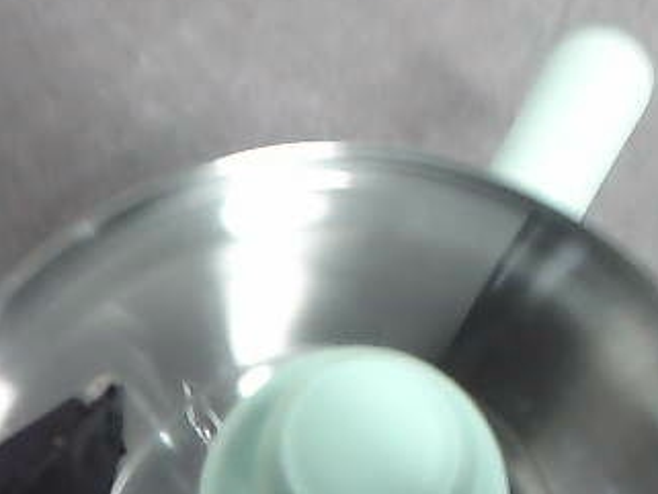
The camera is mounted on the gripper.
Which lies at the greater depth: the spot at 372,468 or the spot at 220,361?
spot at 220,361
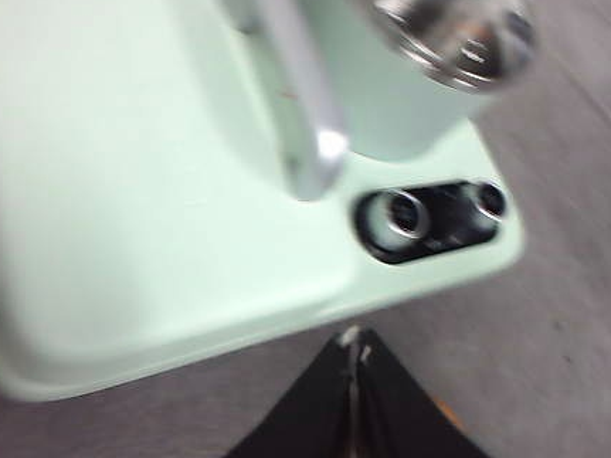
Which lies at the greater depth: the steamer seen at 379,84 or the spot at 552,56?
spot at 552,56
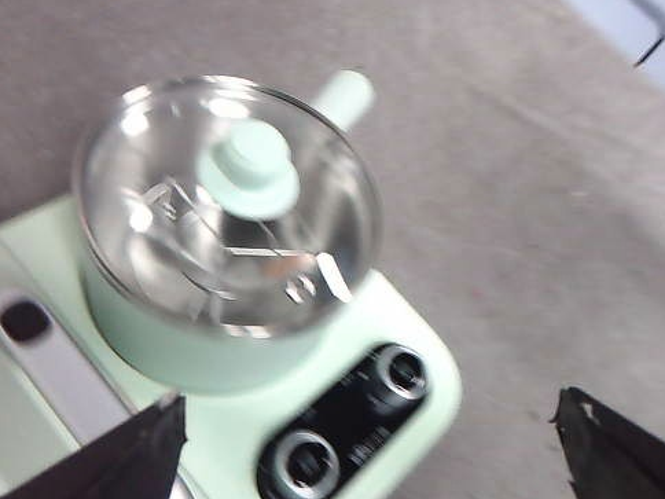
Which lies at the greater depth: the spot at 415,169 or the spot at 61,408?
spot at 415,169
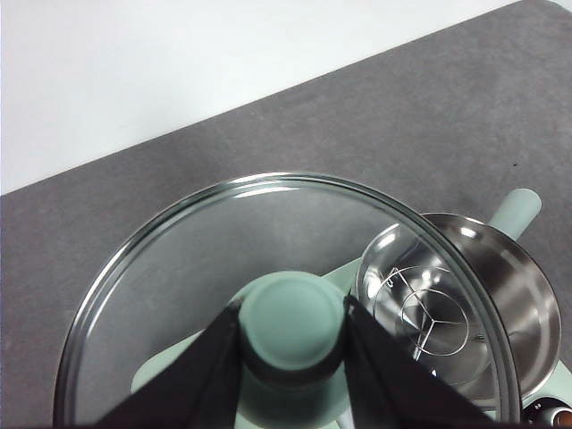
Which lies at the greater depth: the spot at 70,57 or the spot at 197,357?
spot at 70,57
